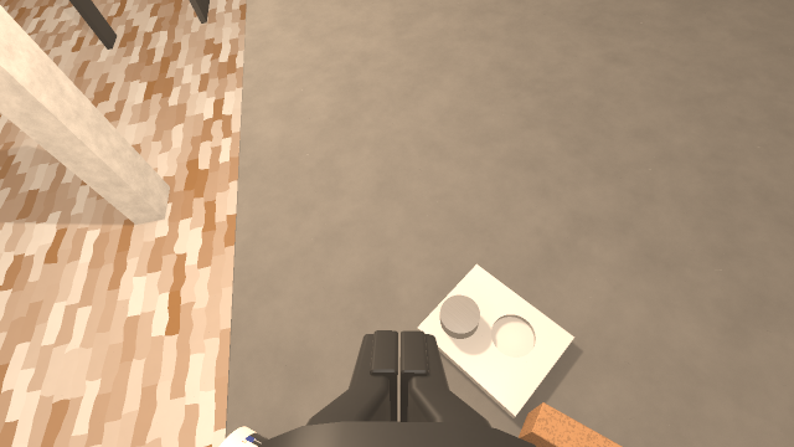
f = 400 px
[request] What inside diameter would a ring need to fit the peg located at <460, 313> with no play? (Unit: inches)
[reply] 1.8 in.
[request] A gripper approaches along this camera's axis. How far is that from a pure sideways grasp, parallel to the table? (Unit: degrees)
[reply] 57°.
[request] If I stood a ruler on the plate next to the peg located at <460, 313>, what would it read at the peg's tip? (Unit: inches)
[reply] 0.9 in.
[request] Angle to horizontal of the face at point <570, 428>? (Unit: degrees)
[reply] 0°.
